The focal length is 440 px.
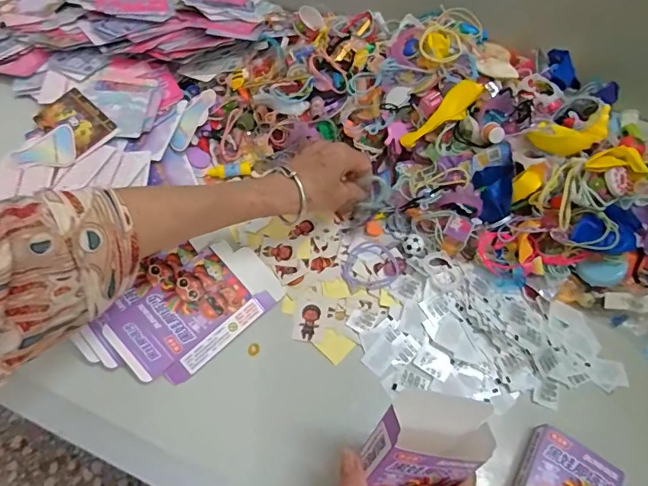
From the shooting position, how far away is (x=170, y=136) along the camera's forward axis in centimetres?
51.8

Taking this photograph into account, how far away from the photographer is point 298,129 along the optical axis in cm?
48.9

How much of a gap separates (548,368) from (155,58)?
0.563 meters

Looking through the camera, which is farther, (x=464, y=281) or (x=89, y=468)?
(x=89, y=468)

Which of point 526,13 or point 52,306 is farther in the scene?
point 526,13

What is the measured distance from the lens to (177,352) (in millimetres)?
393

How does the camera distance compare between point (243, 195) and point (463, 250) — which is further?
point (463, 250)

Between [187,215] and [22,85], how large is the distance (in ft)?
1.293

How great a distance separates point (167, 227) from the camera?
1.074 ft

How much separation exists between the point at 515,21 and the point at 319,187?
53.5 cm

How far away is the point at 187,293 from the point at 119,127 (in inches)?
9.43

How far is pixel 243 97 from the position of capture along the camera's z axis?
0.522 metres

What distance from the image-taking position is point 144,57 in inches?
21.84

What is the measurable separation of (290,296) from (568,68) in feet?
1.358

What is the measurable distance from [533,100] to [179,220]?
40.6 centimetres

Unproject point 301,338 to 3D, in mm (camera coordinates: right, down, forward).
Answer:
(-22, 91, 414)

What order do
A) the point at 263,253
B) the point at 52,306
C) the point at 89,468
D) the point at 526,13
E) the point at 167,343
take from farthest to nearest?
the point at 89,468, the point at 526,13, the point at 263,253, the point at 167,343, the point at 52,306

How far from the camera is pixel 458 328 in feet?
1.361

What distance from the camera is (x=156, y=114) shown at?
1.714ft

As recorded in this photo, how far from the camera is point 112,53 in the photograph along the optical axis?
544 mm

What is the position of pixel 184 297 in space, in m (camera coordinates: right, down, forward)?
(-0.130, 0.050, 0.407)

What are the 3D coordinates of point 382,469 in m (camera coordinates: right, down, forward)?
(0.037, 0.143, 0.278)

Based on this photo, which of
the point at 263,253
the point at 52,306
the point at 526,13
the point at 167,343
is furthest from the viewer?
the point at 526,13
